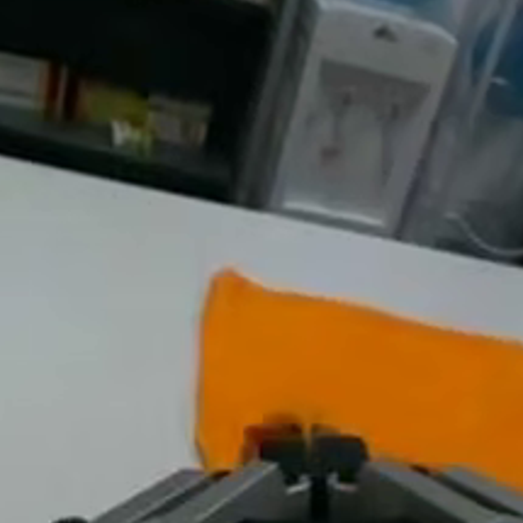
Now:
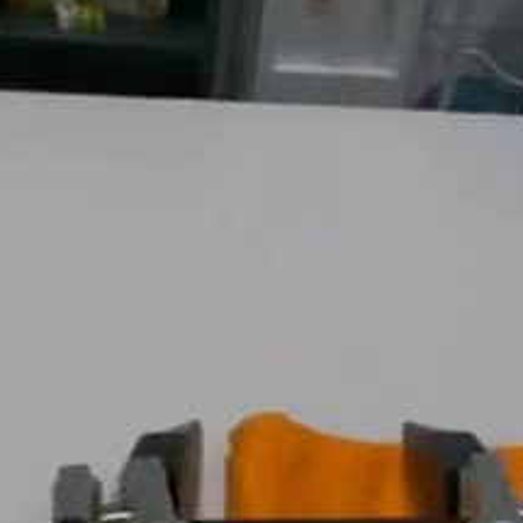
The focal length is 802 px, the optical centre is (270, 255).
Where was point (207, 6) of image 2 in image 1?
[237, 145]
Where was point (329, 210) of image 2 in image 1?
[284, 276]
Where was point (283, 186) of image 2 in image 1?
[260, 259]
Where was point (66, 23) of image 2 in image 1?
[119, 141]
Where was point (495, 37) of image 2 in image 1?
[474, 208]
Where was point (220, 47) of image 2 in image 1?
[242, 180]
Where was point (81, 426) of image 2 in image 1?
[136, 340]
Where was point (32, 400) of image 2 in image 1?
[113, 326]
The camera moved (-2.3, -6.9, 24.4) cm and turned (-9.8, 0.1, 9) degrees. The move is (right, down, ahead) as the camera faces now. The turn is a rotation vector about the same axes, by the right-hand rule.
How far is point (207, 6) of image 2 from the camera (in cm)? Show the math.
In image 1: (237, 145)
Lens distortion: small
Without the rotation = (237, 145) rotated by (9.8, -0.1, -9) degrees = (206, 8)
Shift in y = 8 − 6 = 2 px, too small to triangulate
Depth by eye ≈ 157.6 cm
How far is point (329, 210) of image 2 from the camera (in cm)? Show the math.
In image 1: (284, 276)
Lens distortion: small
Without the rotation = (284, 276) rotated by (9.8, -0.1, -9) degrees = (275, 136)
Shift in y = 136 − 210 = -74 px
Pixels from centre = 136 − 255 = -119 px
Depth = (focal length × move down − pixels from centre × move ahead) ÷ shift = (802 × (-6.9) − (-119) × 24.4) ÷ (-74) = (-5533.8 − (-2903.6)) ÷ (-74) = -2630.2 ÷ (-74) = 35.5 cm
